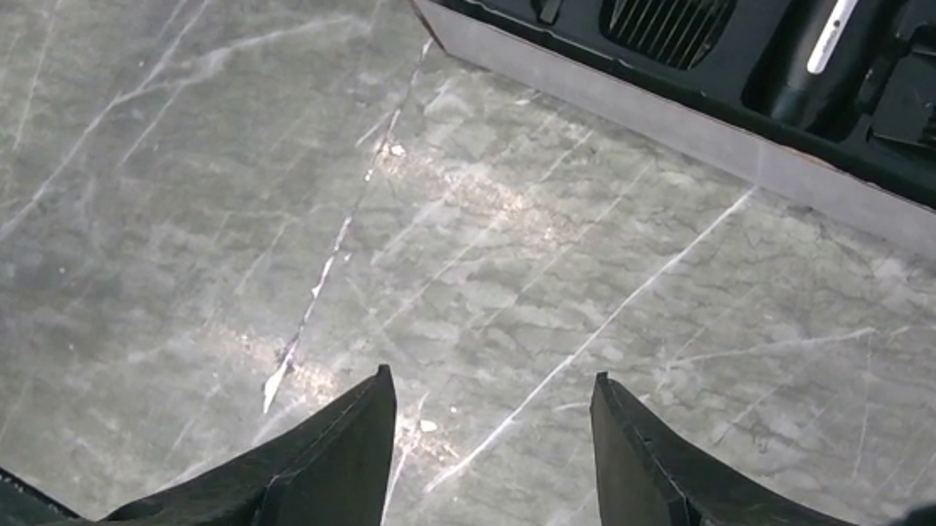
- lateral correction for the box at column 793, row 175: right
- the box ahead of fingertips along the tool axis: 6 inches
